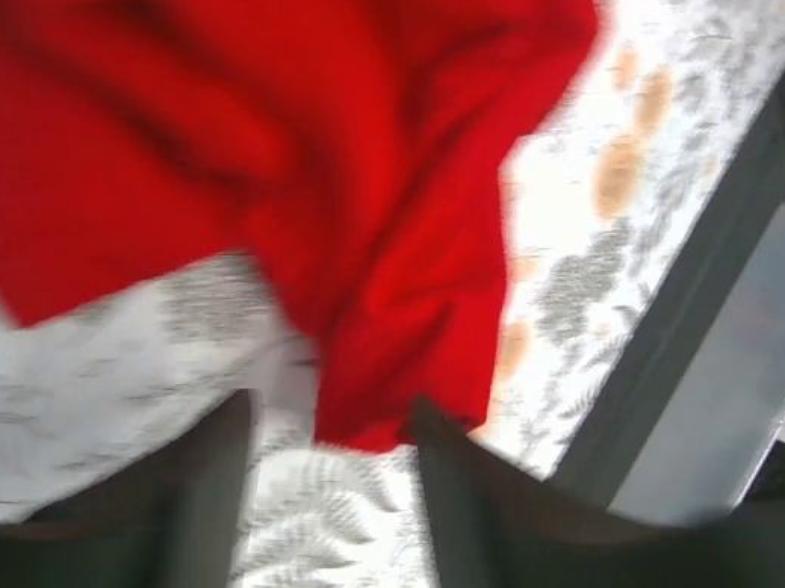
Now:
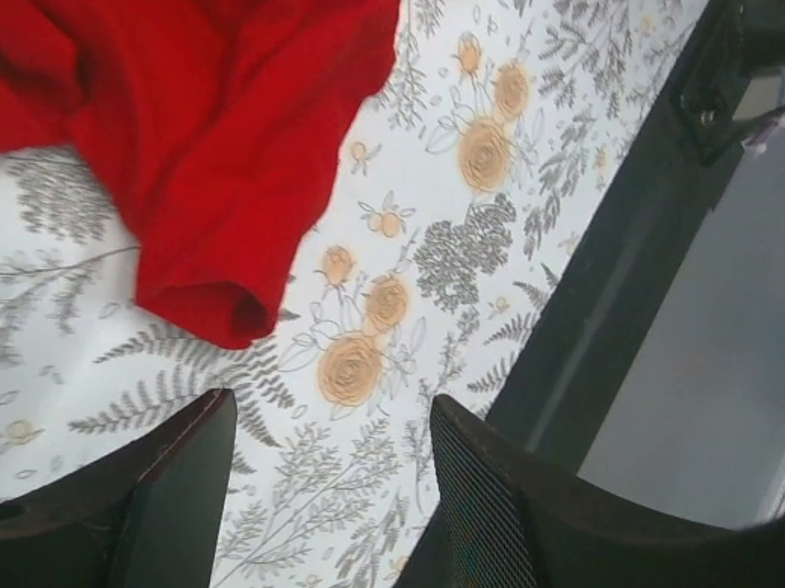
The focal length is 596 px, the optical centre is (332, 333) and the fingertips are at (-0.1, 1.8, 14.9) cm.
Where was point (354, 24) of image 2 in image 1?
[558, 73]
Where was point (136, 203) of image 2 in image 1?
[320, 313]
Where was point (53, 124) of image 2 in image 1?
[226, 221]
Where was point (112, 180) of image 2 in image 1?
[286, 284]
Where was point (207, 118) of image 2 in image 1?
[401, 198]
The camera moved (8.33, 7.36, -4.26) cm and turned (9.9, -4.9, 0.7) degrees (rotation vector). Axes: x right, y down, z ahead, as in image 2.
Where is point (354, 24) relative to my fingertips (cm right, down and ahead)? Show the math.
In image 1: (558, 73)
Lens distortion: small
With the camera's turn undone = (558, 73) rotated by (-9.9, 4.9, -0.7) degrees = (601, 178)
Disparity in x = 601 − 354 = 247 px
Pixels from centre = 601 − 332 = 269 px
Depth = (focal length × move right − pixels from centre × move ahead) ÷ disparity = (596 × 8.33 − 269 × (-4.26)) ÷ 247 = (4964.68 − (-1145.94)) ÷ 247 = 6110.62 ÷ 247 = 24.7 cm
Right of the camera = (x − centre x) × depth ÷ focal length = (354 − 332) × 24.7 ÷ 596 = 0.9 cm
Down from the camera = (y − centre y) × depth ÷ focal length = (24 − 333) × 24.7 ÷ 596 = -12.8 cm
Offset = (right, down, depth) − fingertips = (0.9, -12.8, 24.7) − (-0.1, 1.8, 14.9) = (1.0, -14.6, 9.8) cm
Between the fingers? no
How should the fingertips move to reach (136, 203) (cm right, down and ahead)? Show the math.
In image 1: (320, 313)
Lens distortion: small
With the camera's turn undone = (320, 313) rotated by (-9.9, 4.9, -0.7) degrees = (372, 416)
Disparity in x = 372 − 136 = 236 px
Pixels from centre = 372 − 332 = 40 px
Depth = (focal length × move right − pixels from centre × move ahead) ÷ disparity = (596 × 8.33 − 40 × (-4.26)) ÷ 236 = (4964.68 − (-170.4)) ÷ 236 = 5135.08 ÷ 236 = 21.8 cm
Right of the camera = (x − centre x) × depth ÷ focal length = (136 − 332) × 21.8 ÷ 596 = -7.2 cm
Down from the camera = (y − centre y) × depth ÷ focal length = (203 − 333) × 21.8 ÷ 596 = -4.8 cm
Offset = (right, down, depth) − fingertips = (-7.2, -4.8, 21.8) − (-0.1, 1.8, 14.9) = (-7.1, -6.6, 6.9) cm
Between the fingers? no
